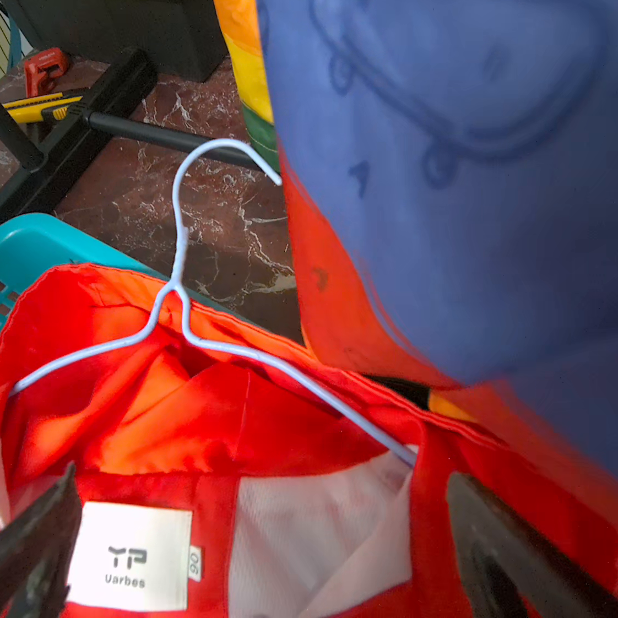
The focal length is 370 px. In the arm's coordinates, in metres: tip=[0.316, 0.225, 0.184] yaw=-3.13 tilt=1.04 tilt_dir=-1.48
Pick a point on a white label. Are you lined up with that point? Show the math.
White label: pixel (130, 564)
Where the gripper would land if lowered vertically: (283, 508)
Error right in the picture ≈ -0.057 m
Error up in the picture ≈ -0.016 m
Picture right, in the arm's axes = (cos(yaw), sin(yaw)) = (cos(-3.13), sin(-3.13)) = (-1.000, -0.012)
Picture up, in the arm's axes = (-sin(yaw), cos(yaw)) = (0.012, -1.000)
Move = error right × picture right + error up × picture up = -0.057 × (-1.000, -0.012) + (-0.016) × (0.012, -1.000) = (0.057, 0.017) m
Goal = tip + move = (0.316, 0.225) + (0.057, 0.017) = (0.373, 0.242) m
Distance to move = √(0.057² + 0.017²) = 0.059 m
Lined up (within 0.02 m)? 0.059 ≥ 0.02, so no
